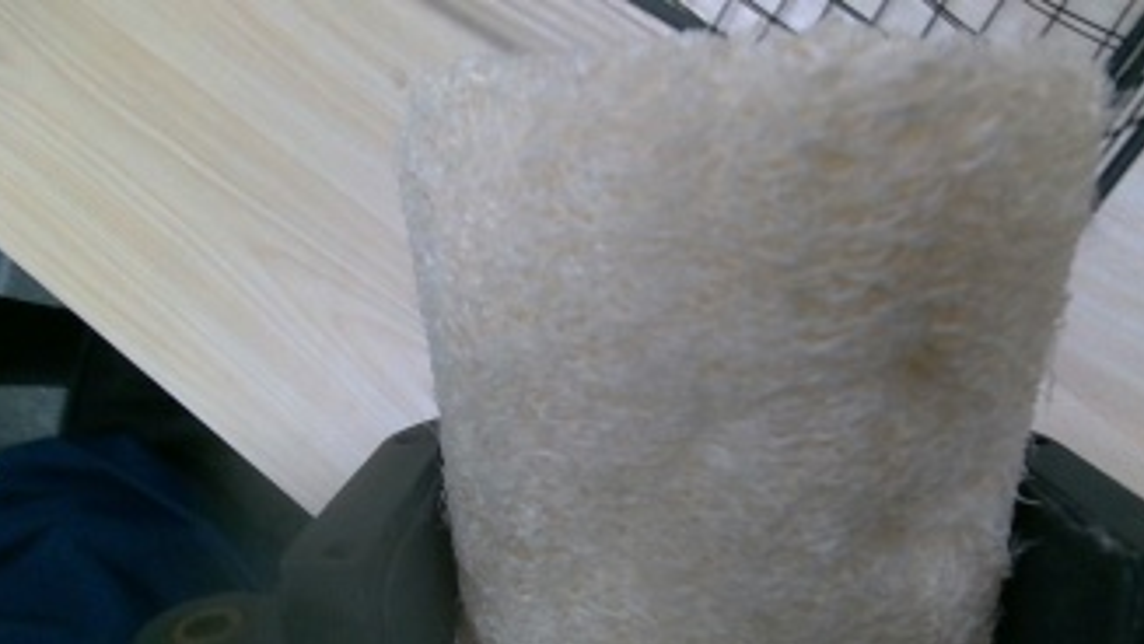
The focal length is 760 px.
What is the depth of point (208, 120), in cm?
27.2
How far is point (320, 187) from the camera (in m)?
0.261
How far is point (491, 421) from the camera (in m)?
0.066
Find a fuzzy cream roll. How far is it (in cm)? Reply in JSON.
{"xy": [743, 421], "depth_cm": 5.8}
